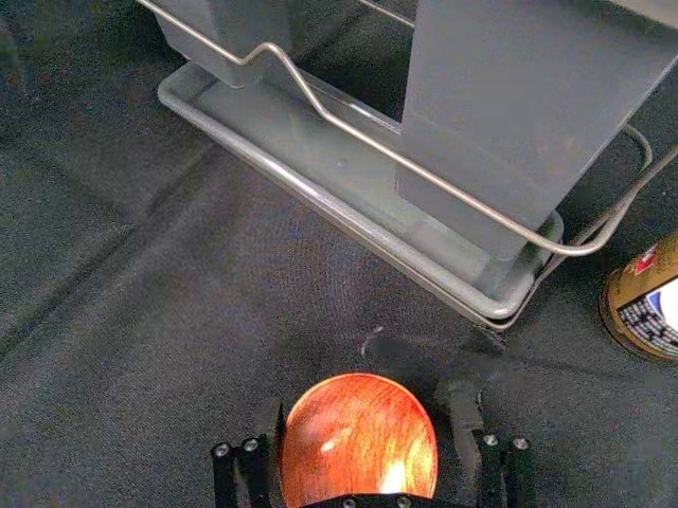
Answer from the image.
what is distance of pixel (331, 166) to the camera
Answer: about 0.227 metres
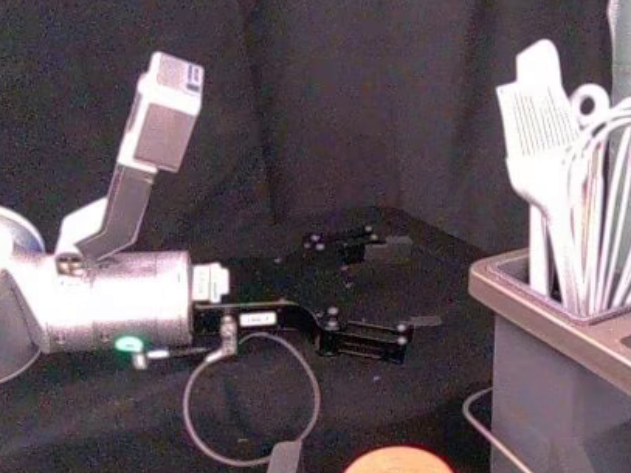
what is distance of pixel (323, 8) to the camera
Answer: about 0.762 metres
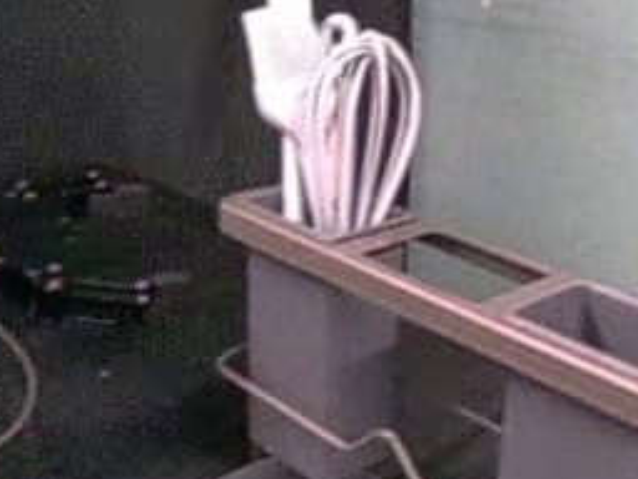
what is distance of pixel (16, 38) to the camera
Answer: about 0.931 metres
